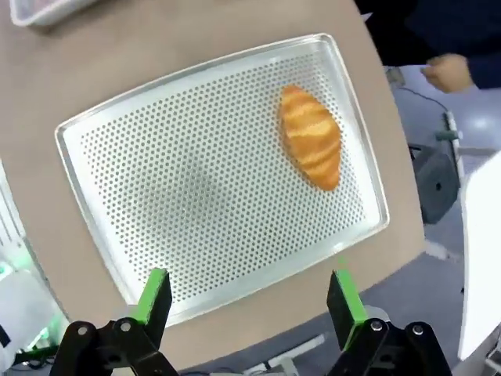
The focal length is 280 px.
the golden croissant-shaped bread seen at (311, 146) depth value: 337mm
the golden croissant-shaped bread seen at (311, 146) measured width: 70mm
the golden croissant-shaped bread seen at (311, 146) span: 133mm
the golden croissant-shaped bread seen at (311, 146) / the perforated metal tray seen at (195, 188) distance: 155mm
the perforated metal tray seen at (195, 188) observed depth: 356mm
